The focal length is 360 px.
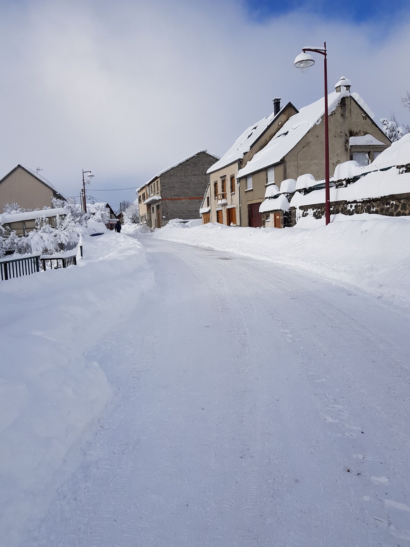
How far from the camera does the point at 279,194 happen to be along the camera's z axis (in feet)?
64.7

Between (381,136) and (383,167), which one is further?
(381,136)

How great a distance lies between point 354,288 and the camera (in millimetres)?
7989

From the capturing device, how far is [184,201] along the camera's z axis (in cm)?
4827

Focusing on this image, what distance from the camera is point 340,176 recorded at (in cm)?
1485

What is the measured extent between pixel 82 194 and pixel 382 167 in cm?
3149

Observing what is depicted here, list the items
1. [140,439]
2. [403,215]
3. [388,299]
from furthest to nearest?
1. [403,215]
2. [388,299]
3. [140,439]

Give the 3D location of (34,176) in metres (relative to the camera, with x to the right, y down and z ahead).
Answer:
(-18.77, -10.62, 39.53)

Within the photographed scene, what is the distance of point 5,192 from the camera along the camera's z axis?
38.8m

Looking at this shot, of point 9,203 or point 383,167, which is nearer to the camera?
point 383,167

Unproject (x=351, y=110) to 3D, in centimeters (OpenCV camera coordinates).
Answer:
(977, -1080, 2415)

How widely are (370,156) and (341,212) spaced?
44.7 feet

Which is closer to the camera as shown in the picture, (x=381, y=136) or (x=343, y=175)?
(x=343, y=175)

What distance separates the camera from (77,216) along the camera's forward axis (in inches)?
1368

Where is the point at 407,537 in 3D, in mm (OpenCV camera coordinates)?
(1139, 1483, 2015)

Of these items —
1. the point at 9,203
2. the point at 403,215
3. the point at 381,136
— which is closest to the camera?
the point at 403,215

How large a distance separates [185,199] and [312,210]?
110ft

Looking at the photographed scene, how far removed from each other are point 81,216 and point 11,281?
99.2ft

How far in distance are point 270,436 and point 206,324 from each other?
3.03 metres

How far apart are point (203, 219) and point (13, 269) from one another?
31.2 m

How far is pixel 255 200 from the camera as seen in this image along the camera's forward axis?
88.9ft

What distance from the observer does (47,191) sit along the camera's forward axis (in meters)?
39.9

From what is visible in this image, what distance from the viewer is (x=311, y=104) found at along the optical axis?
27754 millimetres
